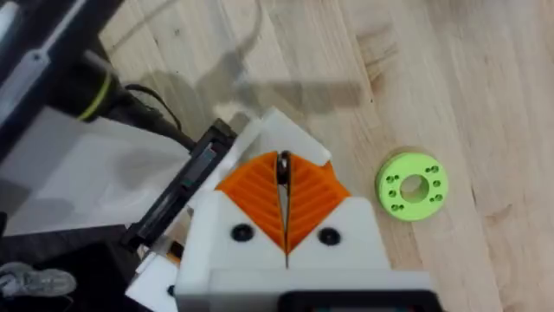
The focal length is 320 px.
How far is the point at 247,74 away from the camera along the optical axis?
38.7 cm

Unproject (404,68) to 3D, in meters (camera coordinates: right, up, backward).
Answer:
(0.154, 0.104, -0.393)

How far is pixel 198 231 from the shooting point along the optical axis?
13.5 cm

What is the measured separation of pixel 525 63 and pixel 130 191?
18.50 inches

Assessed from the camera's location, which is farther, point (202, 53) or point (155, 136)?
point (202, 53)

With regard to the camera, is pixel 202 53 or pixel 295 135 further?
pixel 202 53

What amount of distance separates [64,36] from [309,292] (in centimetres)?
10.5

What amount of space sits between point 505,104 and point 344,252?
39.7cm

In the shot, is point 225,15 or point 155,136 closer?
point 155,136

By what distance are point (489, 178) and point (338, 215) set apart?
1.212 ft

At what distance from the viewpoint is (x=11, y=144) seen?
96mm

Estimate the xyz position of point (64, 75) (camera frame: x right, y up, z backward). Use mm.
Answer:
(-63, 22, -92)

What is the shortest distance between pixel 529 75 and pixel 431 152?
0.15m

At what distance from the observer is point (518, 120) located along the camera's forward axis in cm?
41.0

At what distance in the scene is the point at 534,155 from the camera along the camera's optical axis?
0.42 metres

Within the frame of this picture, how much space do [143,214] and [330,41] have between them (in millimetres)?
293

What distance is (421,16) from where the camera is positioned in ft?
1.26

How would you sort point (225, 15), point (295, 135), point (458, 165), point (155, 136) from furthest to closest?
1. point (458, 165)
2. point (225, 15)
3. point (295, 135)
4. point (155, 136)

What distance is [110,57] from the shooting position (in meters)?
0.38

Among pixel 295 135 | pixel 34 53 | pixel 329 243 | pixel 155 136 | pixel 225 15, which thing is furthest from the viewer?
pixel 225 15

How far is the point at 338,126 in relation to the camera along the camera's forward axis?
40.2 centimetres

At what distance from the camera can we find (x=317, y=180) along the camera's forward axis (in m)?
0.17

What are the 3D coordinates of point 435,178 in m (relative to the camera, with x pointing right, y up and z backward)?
(0.195, -0.033, -0.398)
